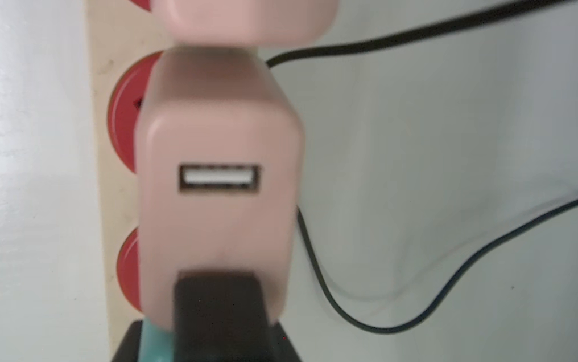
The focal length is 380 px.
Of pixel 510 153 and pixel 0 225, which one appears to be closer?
pixel 0 225

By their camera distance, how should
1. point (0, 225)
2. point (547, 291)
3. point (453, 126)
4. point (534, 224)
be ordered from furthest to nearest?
1. point (547, 291)
2. point (534, 224)
3. point (453, 126)
4. point (0, 225)

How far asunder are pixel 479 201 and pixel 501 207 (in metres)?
0.01

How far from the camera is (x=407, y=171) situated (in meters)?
0.16

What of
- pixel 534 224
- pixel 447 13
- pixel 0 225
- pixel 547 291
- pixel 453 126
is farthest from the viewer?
pixel 547 291

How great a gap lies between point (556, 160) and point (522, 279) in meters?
0.05

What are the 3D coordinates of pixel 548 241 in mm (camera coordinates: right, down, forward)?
(107, 22, 200)

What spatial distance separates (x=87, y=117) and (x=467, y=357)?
20.4 cm

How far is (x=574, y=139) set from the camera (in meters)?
0.18

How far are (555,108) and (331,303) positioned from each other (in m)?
0.11

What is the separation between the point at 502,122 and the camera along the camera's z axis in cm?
16.3

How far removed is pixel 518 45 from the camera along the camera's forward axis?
15.0cm

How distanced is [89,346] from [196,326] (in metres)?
0.12

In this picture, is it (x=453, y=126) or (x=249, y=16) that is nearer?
(x=249, y=16)

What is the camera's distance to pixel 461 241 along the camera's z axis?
0.18 meters

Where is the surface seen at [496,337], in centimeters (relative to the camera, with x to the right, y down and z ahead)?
(9.3, 6.6, 21.9)

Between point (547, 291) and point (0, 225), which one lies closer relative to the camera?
point (0, 225)

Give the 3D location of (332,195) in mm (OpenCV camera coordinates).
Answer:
(14, 4, 153)

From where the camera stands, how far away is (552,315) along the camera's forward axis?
8.81 inches

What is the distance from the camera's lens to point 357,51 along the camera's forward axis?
131 millimetres

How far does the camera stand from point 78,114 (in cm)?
10.8

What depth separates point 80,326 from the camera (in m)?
0.14

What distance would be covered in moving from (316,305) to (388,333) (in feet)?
0.13
